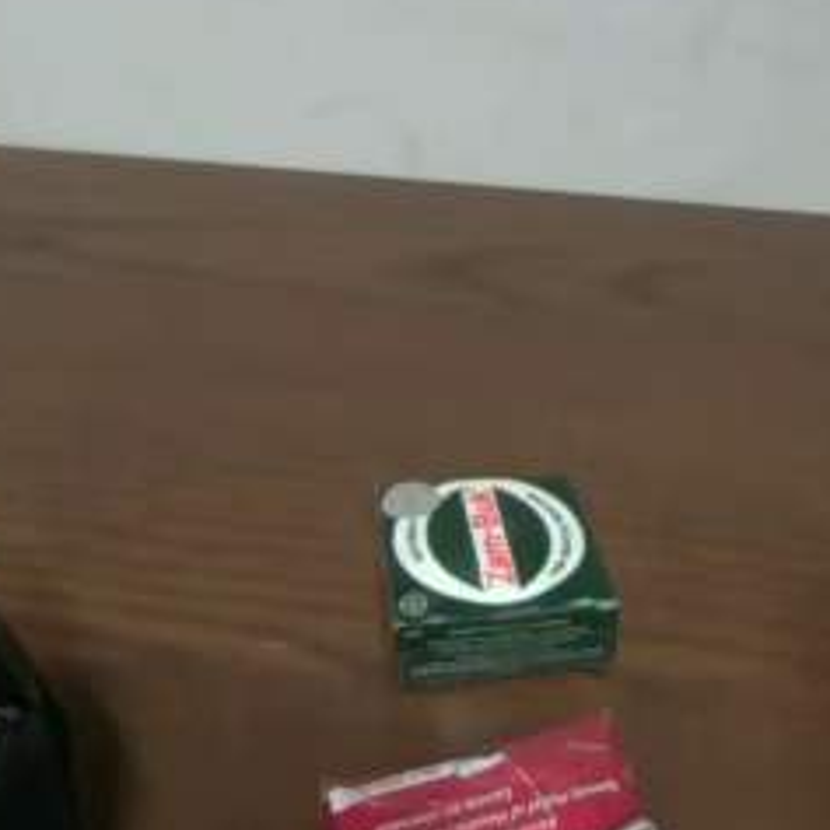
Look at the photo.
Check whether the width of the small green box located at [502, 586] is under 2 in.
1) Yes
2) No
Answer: 2) No
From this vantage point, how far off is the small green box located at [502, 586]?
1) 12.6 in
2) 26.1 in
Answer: 1) 12.6 in
